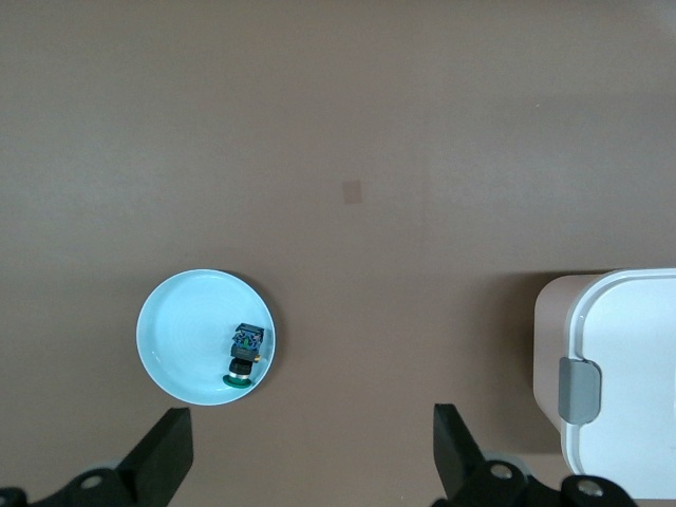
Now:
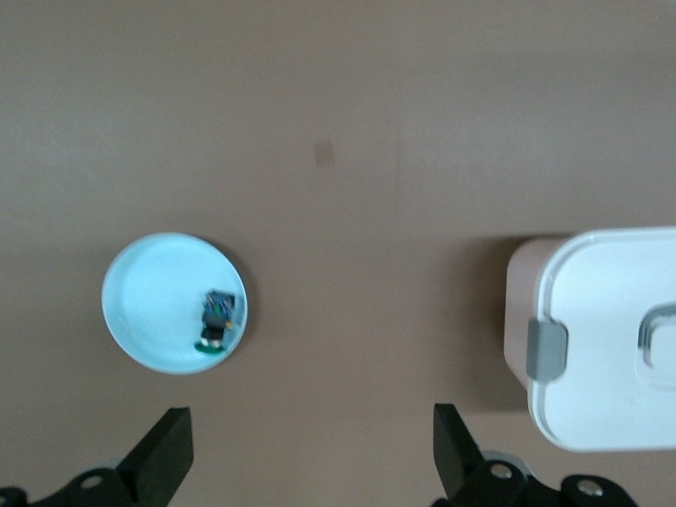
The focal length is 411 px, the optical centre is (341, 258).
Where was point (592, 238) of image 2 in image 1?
[624, 275]
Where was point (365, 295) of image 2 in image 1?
[392, 330]
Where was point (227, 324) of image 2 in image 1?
[255, 358]
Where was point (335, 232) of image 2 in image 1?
[362, 268]
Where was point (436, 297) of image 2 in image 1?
[463, 333]
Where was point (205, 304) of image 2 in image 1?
[234, 338]
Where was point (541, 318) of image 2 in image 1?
[572, 357]
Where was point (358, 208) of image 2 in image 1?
[385, 245]
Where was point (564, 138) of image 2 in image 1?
[589, 176]
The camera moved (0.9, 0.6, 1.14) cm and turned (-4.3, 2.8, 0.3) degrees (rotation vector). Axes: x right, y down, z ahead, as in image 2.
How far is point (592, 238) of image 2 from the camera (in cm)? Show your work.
In image 1: (624, 275)
Lens distortion: small
Corrected for the turn = (624, 275) rotated by (4.3, -2.8, -0.3) degrees = (595, 243)
Shift in y = 243 - 238 = 5 px, too small to triangulate
Depth by eye: about 39.7 cm
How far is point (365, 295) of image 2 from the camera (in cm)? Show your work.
In image 1: (392, 330)
Lens distortion: small
Corrected for the turn = (392, 330) rotated by (4.3, -2.8, -0.3) degrees = (372, 298)
Shift in x = 372 - 365 = 7 px, too small to triangulate
Depth by eye: about 55.1 cm
